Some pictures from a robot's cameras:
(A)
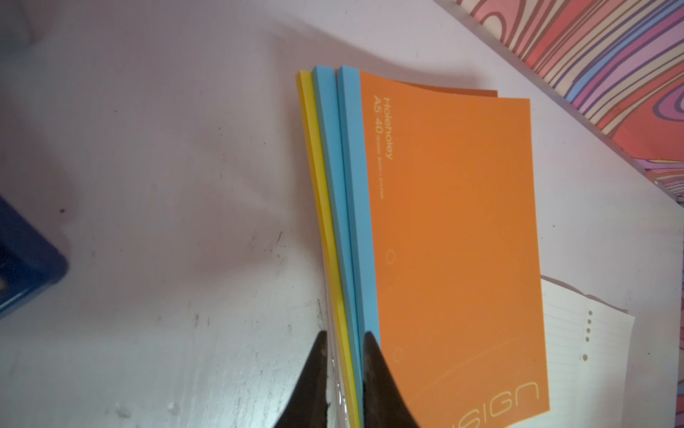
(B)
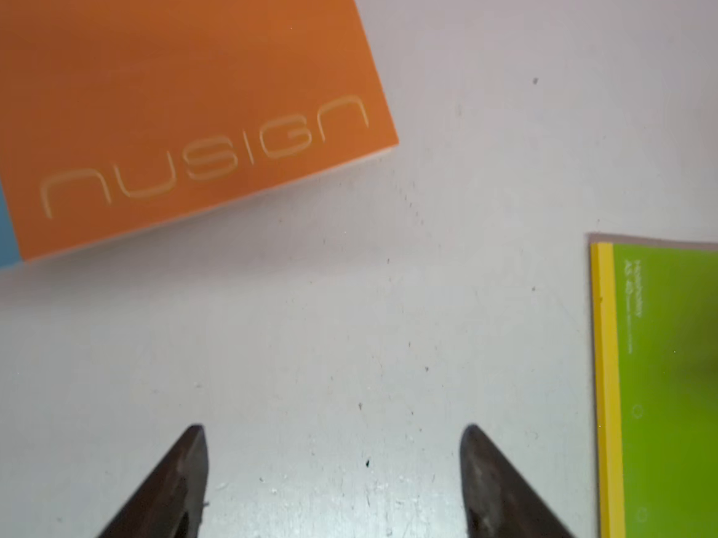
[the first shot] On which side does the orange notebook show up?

right

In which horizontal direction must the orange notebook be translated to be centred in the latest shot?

right

